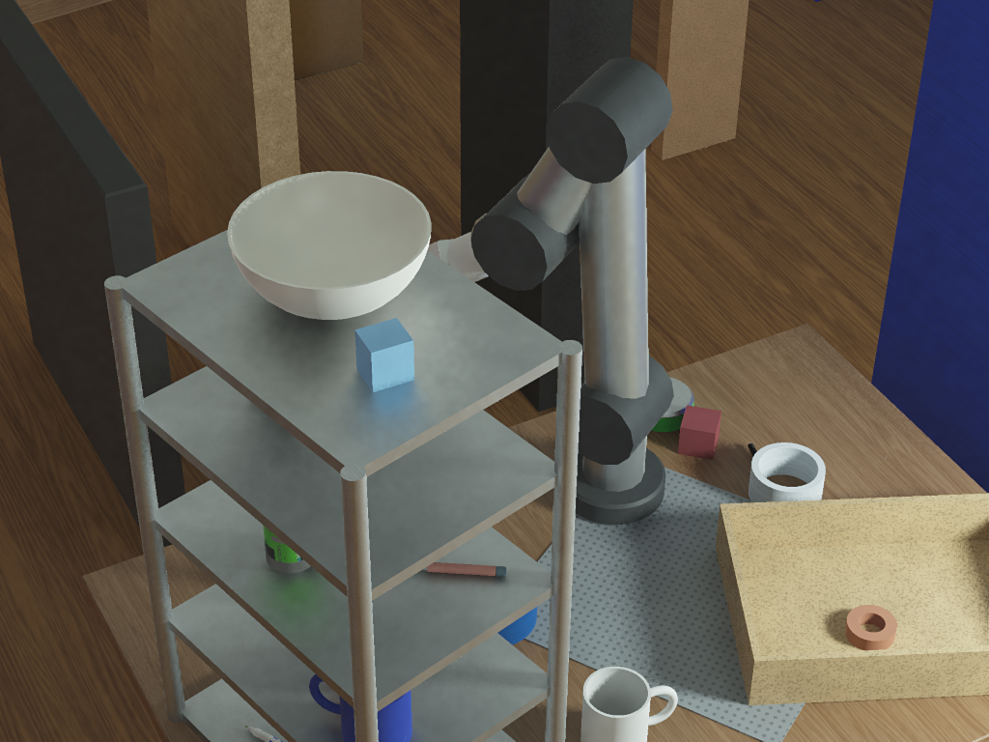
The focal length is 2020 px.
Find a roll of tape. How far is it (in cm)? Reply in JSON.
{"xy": [874, 618], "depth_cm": 242.1}
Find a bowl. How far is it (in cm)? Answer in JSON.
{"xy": [329, 242], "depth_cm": 195.2}
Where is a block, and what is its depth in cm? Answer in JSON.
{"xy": [384, 355], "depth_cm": 177.9}
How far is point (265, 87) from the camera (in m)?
3.619
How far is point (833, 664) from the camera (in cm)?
229.5
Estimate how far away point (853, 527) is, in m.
2.513
